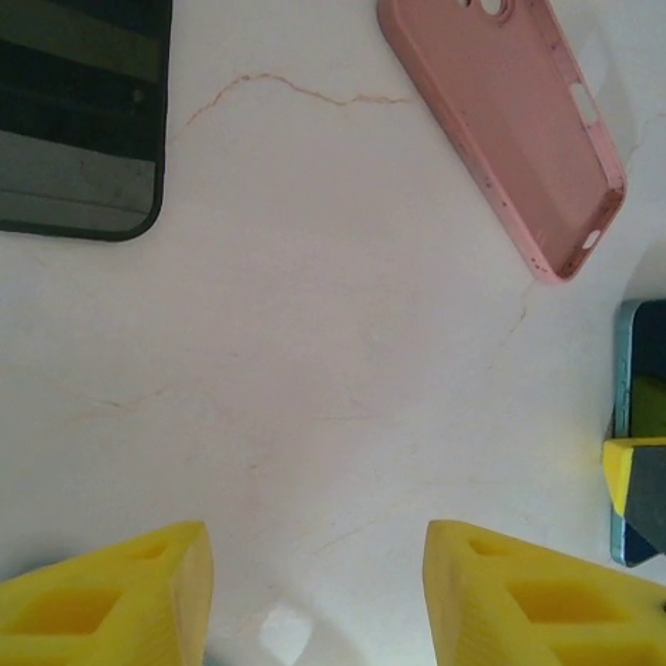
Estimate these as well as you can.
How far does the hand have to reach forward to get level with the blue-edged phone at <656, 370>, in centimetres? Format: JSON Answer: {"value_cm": 19.4}
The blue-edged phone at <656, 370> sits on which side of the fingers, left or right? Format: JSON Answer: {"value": "right"}
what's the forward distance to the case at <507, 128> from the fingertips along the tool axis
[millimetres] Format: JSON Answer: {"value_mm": 187}
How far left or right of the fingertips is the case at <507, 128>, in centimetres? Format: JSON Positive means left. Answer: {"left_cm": -8.3}
